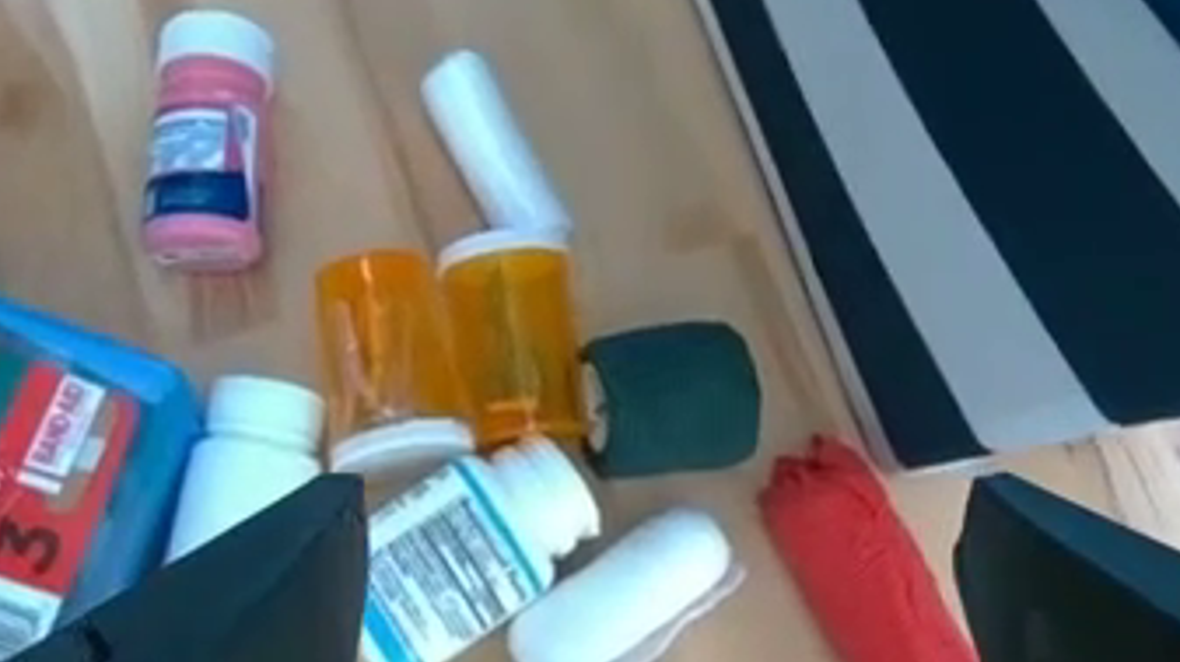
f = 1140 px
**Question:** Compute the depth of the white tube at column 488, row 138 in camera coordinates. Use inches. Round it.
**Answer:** about 16in

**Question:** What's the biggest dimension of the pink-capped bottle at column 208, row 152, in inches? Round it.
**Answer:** about 3in

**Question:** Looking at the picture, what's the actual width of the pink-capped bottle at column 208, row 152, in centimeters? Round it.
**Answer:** about 3cm

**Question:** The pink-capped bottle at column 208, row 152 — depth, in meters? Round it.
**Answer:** about 0.37m

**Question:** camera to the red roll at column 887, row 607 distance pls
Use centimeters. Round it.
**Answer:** about 38cm

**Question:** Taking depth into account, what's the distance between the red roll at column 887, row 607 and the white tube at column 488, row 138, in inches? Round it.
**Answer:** about 8in

